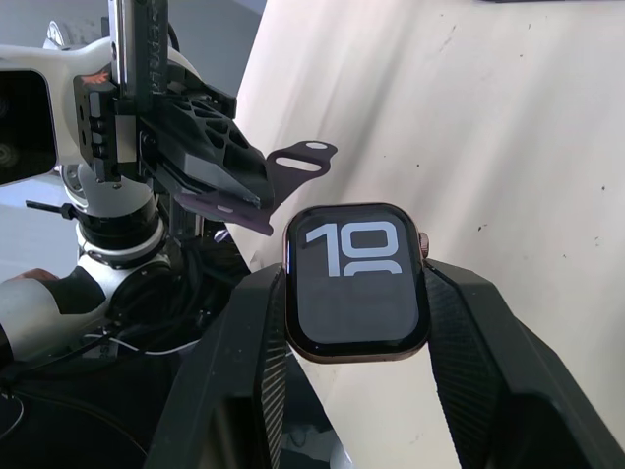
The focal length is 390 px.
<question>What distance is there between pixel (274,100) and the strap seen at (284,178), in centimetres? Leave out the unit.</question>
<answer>35.8</answer>
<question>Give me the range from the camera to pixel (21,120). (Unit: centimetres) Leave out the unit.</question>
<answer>14.9</answer>
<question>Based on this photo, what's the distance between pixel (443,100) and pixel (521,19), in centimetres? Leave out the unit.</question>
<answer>5.1</answer>
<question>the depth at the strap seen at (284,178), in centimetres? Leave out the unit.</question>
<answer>14.9</answer>
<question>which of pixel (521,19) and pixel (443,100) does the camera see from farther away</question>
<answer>pixel (443,100)</answer>
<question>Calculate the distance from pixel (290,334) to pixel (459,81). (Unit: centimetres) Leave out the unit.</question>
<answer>18.2</answer>
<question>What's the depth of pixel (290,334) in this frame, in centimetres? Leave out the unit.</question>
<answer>9.0</answer>
